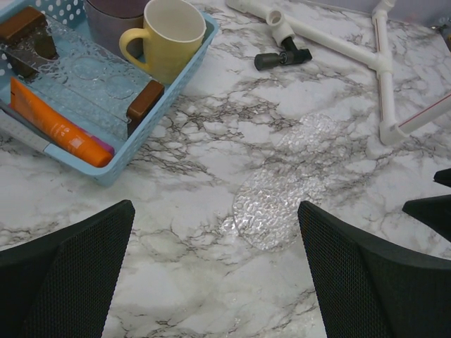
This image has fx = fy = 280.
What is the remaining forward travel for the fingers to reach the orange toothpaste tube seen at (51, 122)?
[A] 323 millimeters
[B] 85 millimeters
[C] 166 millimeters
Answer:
C
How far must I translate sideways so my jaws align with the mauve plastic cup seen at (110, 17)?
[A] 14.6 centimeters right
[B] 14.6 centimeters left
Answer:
B
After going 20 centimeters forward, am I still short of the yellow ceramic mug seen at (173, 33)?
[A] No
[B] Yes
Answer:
B
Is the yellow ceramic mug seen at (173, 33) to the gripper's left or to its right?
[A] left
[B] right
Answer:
A
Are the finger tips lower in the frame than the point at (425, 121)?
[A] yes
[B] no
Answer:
A
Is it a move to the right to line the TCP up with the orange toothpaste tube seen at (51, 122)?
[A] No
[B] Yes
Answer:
A
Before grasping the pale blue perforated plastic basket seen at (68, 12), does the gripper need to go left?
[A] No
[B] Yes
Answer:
B
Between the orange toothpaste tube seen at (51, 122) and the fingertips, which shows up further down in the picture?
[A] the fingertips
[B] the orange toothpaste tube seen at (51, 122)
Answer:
A
